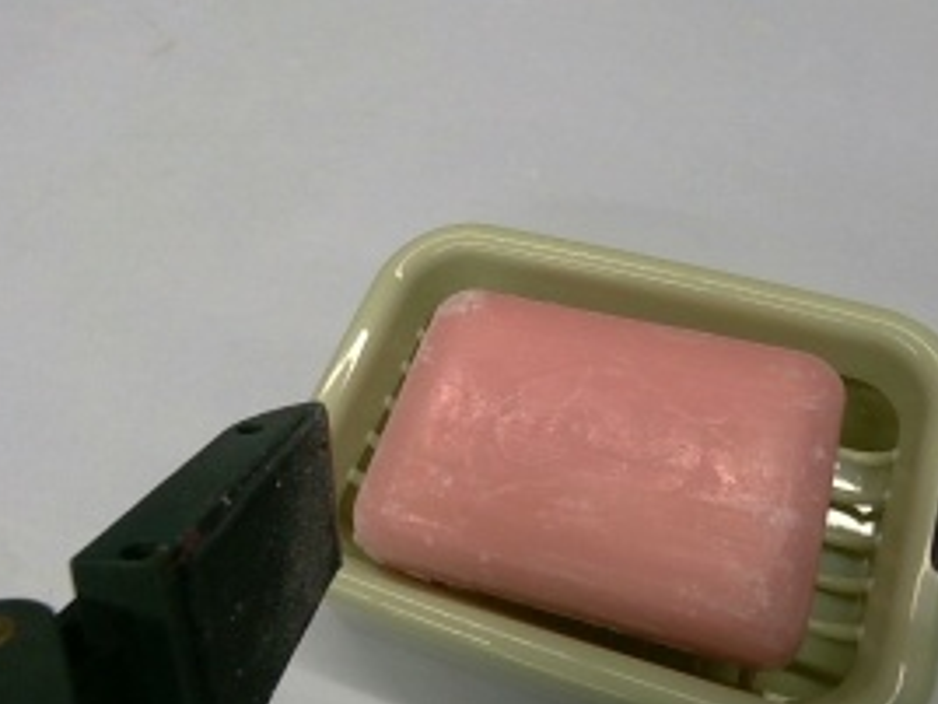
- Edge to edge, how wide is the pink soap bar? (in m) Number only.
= 0.052
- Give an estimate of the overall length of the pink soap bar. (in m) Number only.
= 0.074
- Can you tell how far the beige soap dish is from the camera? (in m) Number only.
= 0.120
